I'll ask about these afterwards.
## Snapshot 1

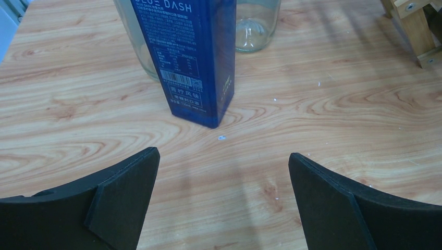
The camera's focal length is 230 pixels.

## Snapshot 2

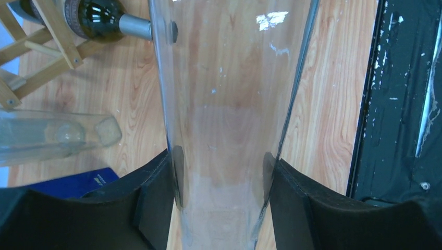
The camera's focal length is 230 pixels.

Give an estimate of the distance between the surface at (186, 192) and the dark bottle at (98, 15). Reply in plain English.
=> A straight line from the surface at (186, 192) to the dark bottle at (98, 15) would be 32 cm long.
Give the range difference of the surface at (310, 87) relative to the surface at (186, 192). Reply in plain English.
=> The extra depth of the surface at (310, 87) over the surface at (186, 192) is 21 cm.
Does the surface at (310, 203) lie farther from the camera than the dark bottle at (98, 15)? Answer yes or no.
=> No
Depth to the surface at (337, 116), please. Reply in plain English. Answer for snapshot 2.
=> The estimated depth of the surface at (337, 116) from the camera is 32 cm.
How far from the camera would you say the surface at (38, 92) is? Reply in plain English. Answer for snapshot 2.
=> The distance from the camera to the surface at (38, 92) comes out to 49 cm.
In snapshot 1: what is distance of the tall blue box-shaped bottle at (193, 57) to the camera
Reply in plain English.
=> The range from the camera to the tall blue box-shaped bottle at (193, 57) is 17 cm.
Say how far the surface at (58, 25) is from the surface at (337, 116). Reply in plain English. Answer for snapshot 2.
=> The estimated distance from the surface at (337, 116) to the surface at (58, 25) is 41 cm.
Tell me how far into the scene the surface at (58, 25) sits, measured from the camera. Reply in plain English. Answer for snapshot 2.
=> As far as I can tell, the surface at (58, 25) is 31 cm from the camera.
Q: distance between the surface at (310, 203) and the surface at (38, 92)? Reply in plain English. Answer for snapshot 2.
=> The real-world distance between the surface at (310, 203) and the surface at (38, 92) is approximately 62 cm.
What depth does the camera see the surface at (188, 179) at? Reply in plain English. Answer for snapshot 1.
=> The surface at (188, 179) has a depth from the camera of 22 cm.
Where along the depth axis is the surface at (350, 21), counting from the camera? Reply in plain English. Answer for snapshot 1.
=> The camera is separated from the surface at (350, 21) by 36 cm.
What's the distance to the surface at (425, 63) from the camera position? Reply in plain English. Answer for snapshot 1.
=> The camera sees the surface at (425, 63) at a depth of 29 cm.
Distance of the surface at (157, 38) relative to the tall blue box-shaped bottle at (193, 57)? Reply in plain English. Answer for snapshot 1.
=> The straight-line distance between the tall blue box-shaped bottle at (193, 57) and the surface at (157, 38) is 3 cm.
